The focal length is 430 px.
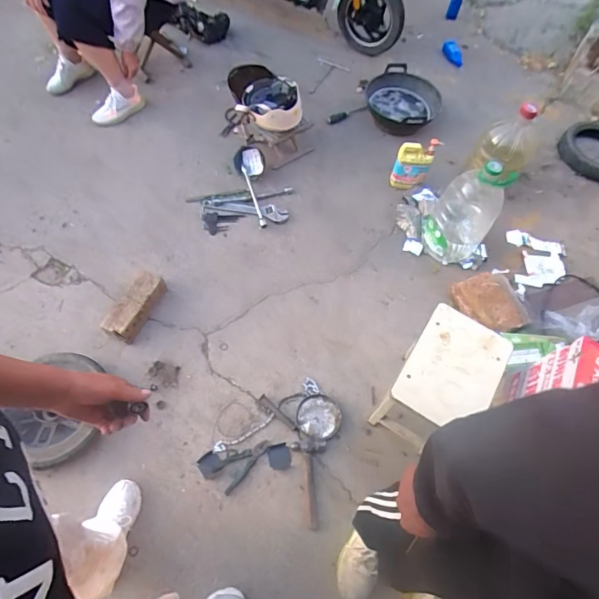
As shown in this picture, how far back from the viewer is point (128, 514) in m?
1.186

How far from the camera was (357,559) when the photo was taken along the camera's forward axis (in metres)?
1.163

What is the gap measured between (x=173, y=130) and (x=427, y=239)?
1.196 m

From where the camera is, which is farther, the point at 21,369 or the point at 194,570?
the point at 194,570

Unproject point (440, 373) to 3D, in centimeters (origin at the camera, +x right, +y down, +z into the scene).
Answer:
(38.1, 19.9, 115.5)

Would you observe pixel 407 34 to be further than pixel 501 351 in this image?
Yes

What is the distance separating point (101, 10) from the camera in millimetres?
1539

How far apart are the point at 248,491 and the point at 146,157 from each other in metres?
1.389

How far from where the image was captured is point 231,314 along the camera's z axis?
1.550 meters

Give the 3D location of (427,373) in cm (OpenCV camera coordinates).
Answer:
(34.5, 19.9, 115.6)

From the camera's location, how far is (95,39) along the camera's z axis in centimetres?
160.0

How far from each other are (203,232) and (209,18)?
3.647 feet

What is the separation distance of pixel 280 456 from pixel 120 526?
18.80 inches

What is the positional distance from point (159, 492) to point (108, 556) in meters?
0.270

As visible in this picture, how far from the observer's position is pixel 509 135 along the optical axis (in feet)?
5.742

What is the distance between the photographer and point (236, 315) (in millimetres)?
1547

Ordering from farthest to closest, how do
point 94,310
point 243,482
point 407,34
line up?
point 407,34 > point 94,310 > point 243,482

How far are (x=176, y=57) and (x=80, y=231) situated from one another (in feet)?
3.235

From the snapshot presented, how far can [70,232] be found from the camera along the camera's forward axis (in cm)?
164.7

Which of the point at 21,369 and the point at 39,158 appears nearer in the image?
the point at 21,369

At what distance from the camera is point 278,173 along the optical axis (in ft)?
6.121

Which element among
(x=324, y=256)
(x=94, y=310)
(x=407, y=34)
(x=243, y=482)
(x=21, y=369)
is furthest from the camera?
(x=407, y=34)

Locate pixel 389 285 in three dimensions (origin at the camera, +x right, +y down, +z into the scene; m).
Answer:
(0.347, -0.055, 1.656)
